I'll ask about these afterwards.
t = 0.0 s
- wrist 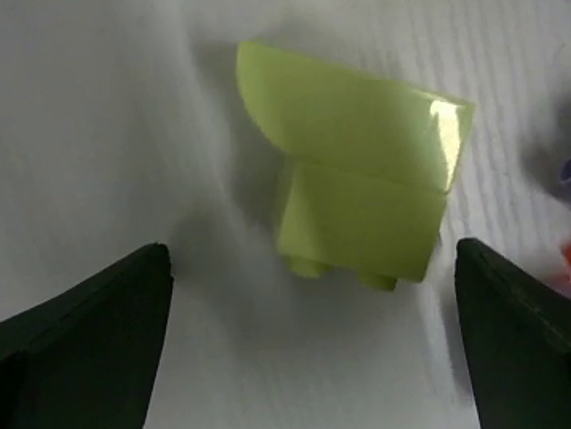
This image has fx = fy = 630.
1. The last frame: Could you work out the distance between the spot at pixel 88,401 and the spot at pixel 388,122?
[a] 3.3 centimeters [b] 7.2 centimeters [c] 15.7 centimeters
[b]
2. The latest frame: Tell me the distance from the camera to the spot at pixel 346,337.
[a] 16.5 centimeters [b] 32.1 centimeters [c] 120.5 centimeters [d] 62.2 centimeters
[a]
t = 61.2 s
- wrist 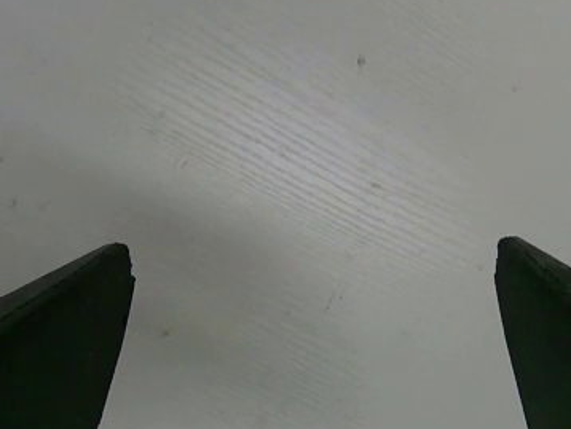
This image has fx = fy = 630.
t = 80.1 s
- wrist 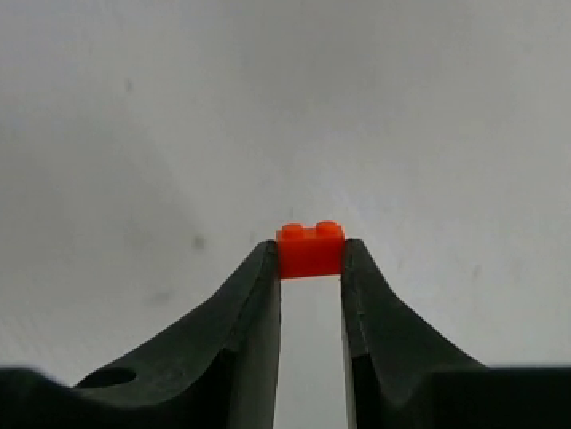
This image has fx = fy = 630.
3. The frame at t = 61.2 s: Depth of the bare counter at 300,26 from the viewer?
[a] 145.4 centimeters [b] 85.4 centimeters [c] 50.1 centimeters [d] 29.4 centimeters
[d]
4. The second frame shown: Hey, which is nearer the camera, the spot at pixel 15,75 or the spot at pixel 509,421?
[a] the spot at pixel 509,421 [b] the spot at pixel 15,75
[b]
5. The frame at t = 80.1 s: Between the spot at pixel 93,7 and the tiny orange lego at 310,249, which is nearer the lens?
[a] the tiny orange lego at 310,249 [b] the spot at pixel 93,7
[a]
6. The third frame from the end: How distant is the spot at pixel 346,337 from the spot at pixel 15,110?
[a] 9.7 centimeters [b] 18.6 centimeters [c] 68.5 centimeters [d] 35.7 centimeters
[a]
